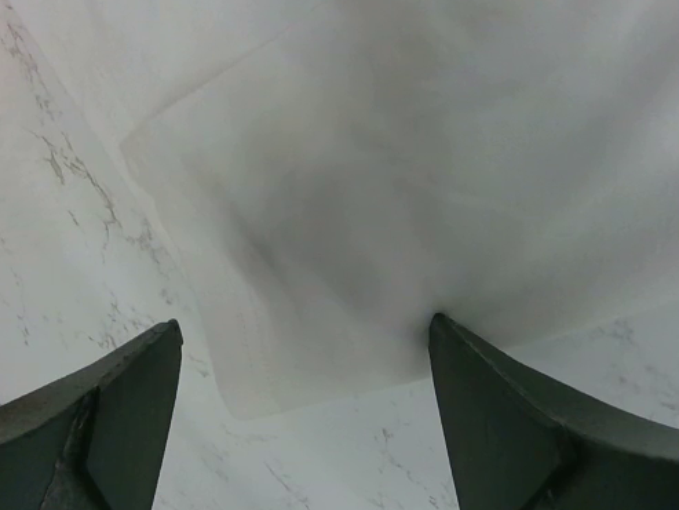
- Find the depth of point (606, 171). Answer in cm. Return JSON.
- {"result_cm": 11.8}
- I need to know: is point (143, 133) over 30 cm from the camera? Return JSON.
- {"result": false}
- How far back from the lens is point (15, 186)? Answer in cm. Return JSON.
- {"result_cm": 23.4}
